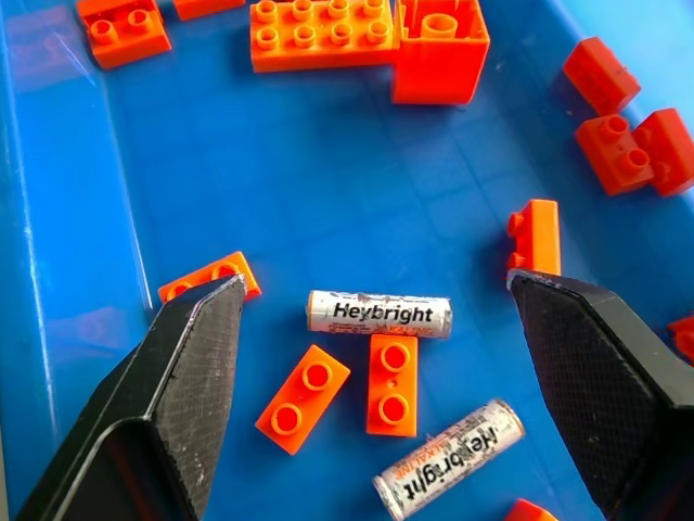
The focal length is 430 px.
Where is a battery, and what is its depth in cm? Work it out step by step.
Pixel: (483, 434)
Opposite edges: (384, 502), (514, 414)
Size in the image = √((514 - 384)² + (502 - 414)²) = 157 px
True size ≈ 4.6 cm
Depth = focal length · true size / size in the image = 430 · 4.6 / 157 = 12.6 cm
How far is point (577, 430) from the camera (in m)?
0.075
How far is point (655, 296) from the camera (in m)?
0.151
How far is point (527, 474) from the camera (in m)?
0.132
